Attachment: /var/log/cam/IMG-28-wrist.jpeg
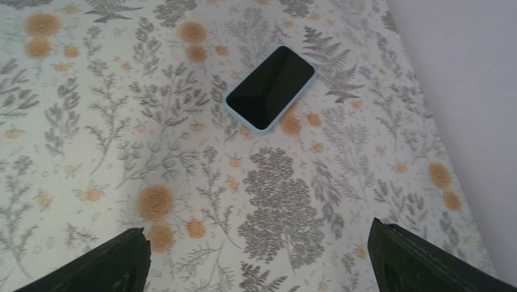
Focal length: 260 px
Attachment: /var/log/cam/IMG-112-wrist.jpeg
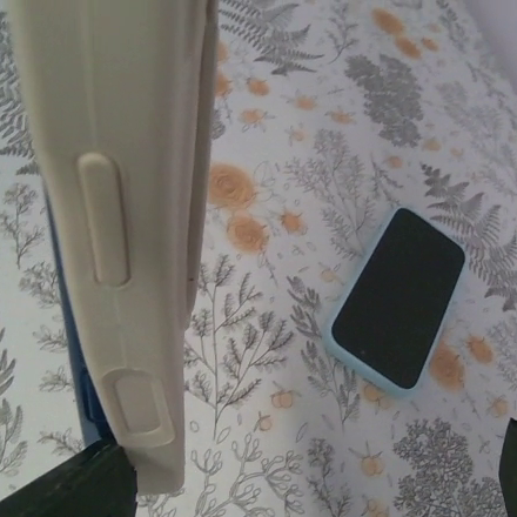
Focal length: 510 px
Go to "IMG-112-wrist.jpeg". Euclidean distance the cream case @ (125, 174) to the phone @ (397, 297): 32.3 centimetres
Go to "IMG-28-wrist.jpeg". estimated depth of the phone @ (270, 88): 37.4 centimetres
